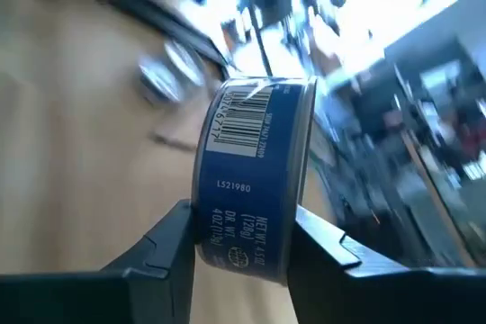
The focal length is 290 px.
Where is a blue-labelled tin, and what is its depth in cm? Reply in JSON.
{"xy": [256, 171], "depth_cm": 8.4}
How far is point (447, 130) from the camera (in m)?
2.863
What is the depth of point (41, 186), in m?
0.307
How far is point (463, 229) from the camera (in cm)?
262.0
